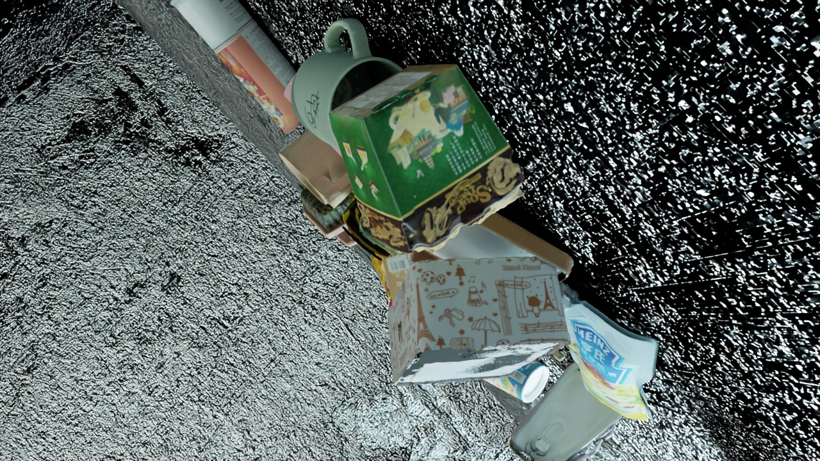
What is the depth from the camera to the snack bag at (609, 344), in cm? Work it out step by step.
Edge pixels: (562, 284), (650, 418)
Physical span parallel to the image plane ≈ 15.8 cm
Span in the image = √((650 - 562)² + (418 - 284)²) = 160 px
Focal length ≈ 590 px
Depth = focal length × physical span / span in the image = 590 × 15.8 / 160 = 58.3 cm
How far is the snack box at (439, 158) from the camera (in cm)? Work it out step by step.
Edge pixels: (391, 75), (476, 223)
Physical span parallel to the image plane ≈ 12.7 cm
Span in the image = √((476 - 391)² + (223 - 75)²) = 171 px
Depth = focal length × physical span / span in the image = 590 × 12.7 / 171 = 43.8 cm
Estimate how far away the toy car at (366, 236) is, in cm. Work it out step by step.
Edge pixels: (353, 198), (402, 253)
Physical span parallel to the image plane ≈ 7.9 cm
Span in the image = √((402 - 353)² + (253 - 198)²) = 74 px
Depth = focal length × physical span / span in the image = 590 × 7.9 / 74 = 63.0 cm
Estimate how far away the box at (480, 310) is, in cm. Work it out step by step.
Edge pixels: (389, 307), (563, 307)
Physical span parallel to the image plane ≈ 16.6 cm
Span in the image = 563 - 389 = 174 px
Depth = focal length × physical span / span in the image = 590 × 16.6 / 174 = 56.3 cm
